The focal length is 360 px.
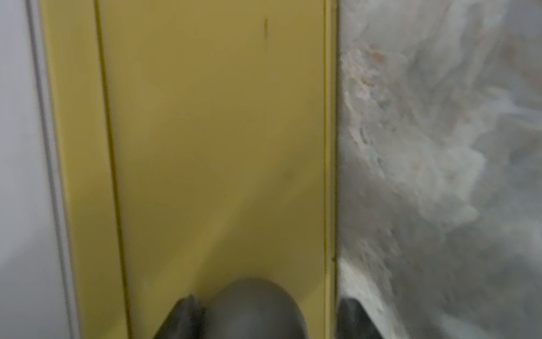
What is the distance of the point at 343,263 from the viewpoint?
119mm

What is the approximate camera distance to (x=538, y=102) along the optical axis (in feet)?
0.192

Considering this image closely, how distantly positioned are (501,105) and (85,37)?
81 mm

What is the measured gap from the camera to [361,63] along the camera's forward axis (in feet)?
0.312

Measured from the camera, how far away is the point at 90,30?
72mm

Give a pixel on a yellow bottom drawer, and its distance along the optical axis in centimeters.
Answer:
(217, 102), 8.7 centimeters

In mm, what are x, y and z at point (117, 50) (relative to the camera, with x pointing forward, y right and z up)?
(75, -33, 24)

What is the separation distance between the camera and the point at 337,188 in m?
0.115

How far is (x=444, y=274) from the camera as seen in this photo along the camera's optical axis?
8.3cm

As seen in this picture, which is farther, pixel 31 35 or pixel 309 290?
pixel 309 290

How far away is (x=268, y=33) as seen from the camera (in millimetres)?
88

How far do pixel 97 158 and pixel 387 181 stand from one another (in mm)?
69

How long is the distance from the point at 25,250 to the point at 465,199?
0.296 ft

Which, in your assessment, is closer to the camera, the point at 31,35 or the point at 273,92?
the point at 31,35

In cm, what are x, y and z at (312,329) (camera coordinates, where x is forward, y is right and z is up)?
(11.9, 1.3, -4.4)

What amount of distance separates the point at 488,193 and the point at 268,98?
0.172 ft

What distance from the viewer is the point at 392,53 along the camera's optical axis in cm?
8.5
